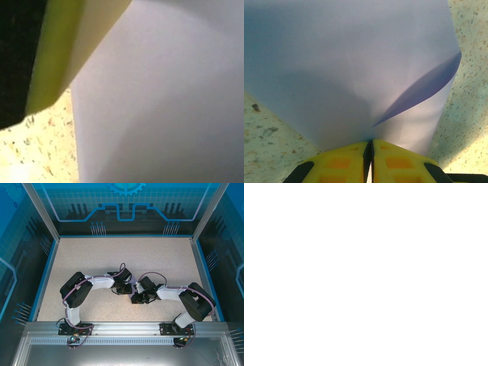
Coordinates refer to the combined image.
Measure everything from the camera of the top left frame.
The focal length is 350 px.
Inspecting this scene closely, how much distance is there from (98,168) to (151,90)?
1.07 inches

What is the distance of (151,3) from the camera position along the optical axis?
7.2 centimetres

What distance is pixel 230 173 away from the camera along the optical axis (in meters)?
0.072

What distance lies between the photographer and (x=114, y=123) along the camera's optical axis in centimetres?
8.4

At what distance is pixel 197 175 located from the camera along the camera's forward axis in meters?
0.075

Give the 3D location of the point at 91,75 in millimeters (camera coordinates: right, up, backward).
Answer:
(-8, 4, -84)

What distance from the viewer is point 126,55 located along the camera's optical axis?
7.8cm

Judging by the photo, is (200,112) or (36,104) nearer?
(36,104)

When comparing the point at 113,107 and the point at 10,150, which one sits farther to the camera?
the point at 10,150

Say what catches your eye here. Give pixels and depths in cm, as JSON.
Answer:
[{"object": "paper", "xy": [211, 89], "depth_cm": 6.9}]

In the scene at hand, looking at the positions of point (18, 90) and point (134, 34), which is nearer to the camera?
point (18, 90)

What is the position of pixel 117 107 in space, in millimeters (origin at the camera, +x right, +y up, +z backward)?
(-1, -4, -82)

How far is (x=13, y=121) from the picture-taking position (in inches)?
1.89

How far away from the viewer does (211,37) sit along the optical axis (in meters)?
0.067

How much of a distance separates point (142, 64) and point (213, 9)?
0.060ft

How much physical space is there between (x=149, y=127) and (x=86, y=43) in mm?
33

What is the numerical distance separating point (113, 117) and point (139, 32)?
0.021m

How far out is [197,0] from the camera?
6.7 centimetres
